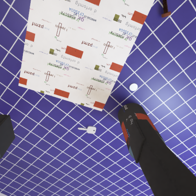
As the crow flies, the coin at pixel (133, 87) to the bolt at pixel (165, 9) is 157 mm.
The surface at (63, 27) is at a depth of 278 mm.
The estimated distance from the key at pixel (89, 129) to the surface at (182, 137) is 265 mm.
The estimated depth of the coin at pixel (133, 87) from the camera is 344 mm.
